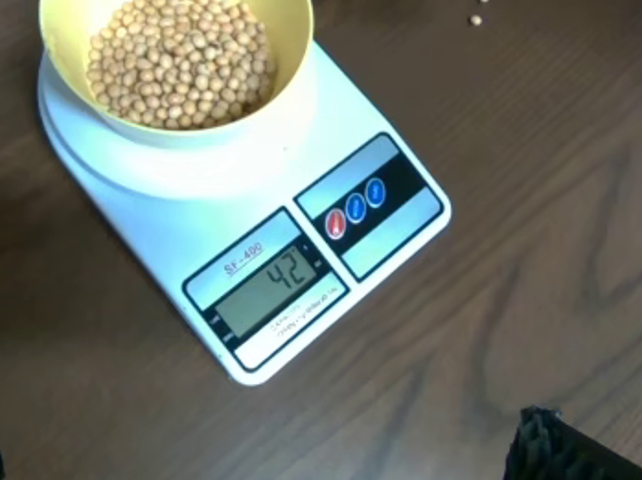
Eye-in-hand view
The approach-axis offset between the TCP and the scale at (254, 260) is 19.1 centimetres.
